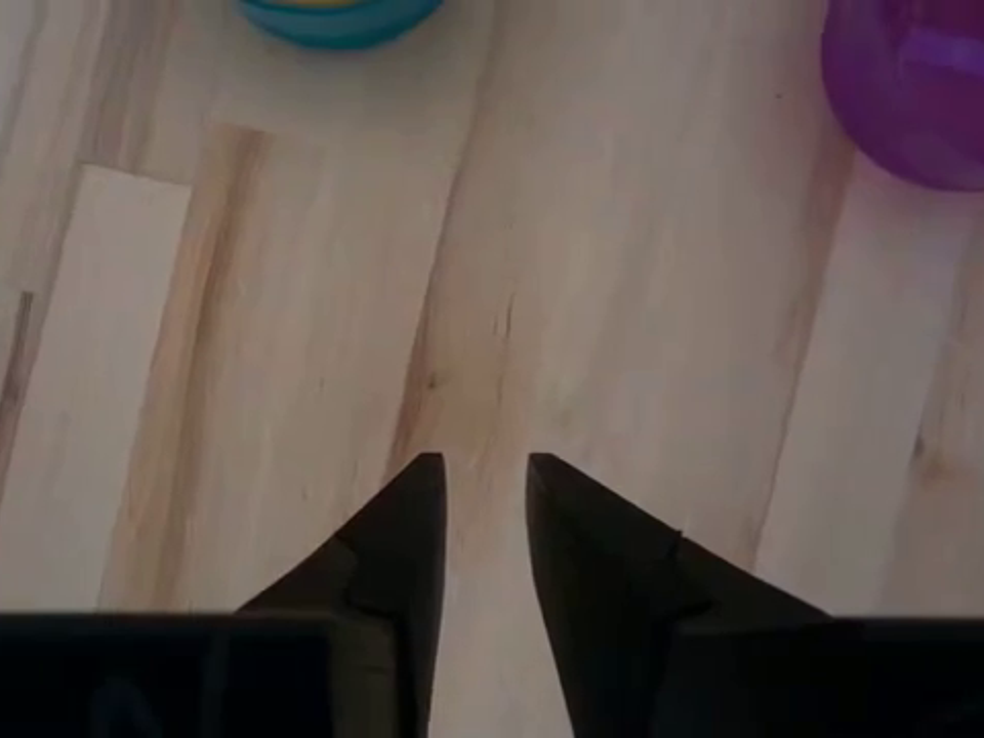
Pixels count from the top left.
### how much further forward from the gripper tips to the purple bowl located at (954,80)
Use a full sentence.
The remaining forward travel before the fingers are even with the purple bowl located at (954,80) is 0.160 meters.

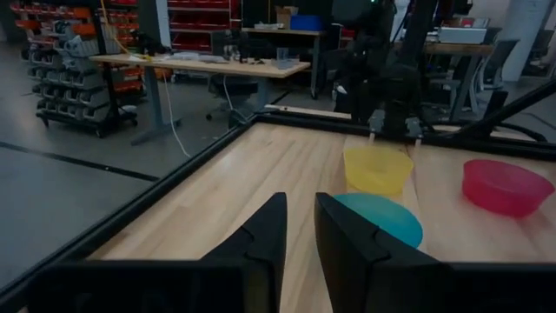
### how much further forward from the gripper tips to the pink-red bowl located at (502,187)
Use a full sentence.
The remaining forward travel before the fingers are even with the pink-red bowl located at (502,187) is 0.280 meters.

